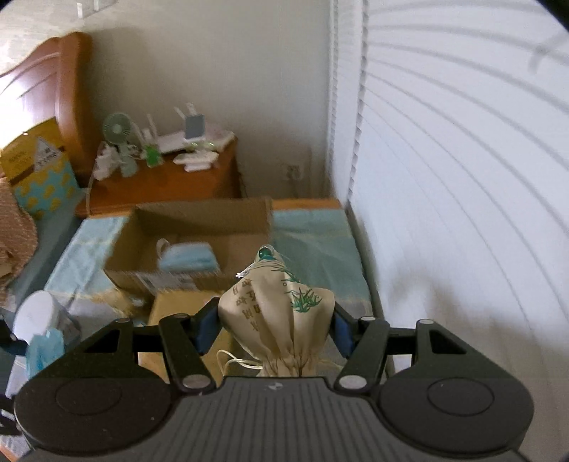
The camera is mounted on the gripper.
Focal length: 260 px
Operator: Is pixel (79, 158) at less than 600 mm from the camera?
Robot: no
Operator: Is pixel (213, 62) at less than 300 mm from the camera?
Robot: no
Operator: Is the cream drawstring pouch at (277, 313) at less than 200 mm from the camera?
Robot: yes
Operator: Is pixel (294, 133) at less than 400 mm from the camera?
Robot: no
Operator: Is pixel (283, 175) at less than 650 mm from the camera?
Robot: no
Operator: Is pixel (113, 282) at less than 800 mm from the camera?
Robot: yes
